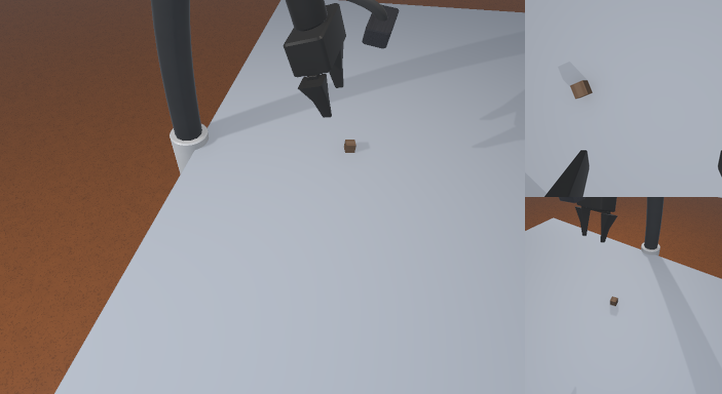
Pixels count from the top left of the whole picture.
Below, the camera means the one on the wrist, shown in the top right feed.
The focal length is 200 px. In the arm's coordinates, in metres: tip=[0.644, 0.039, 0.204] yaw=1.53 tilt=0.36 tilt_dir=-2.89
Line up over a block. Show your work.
Block: at (581, 89)
Going straight down, the gripper lands at: (655, 110)
Offset right in the image ≈ -0.108 m
Offset up in the image ≈ 0.035 m
Image right, in the arm's axes = (cos(yaw), sin(yaw)) = (cos(1.53), sin(1.53)) = (0.041, 0.999)
Image up, in the arm's axes = (-sin(yaw), cos(yaw)) = (-0.999, 0.041)
Move = offset right · image right + offset up · image up = -0.108 · (0.041, 0.999) + 0.035 · (-0.999, 0.041) = (-0.039, -0.106) m
New position = tip + move = (0.644, 0.039) + (-0.039, -0.106) = (0.605, -0.067) m
Distance to move = √((-0.039)² + (-0.106)²) = 0.113 m
Lined up before moving (within 0.02 m)? 0.113 ≥ 0.02, so no
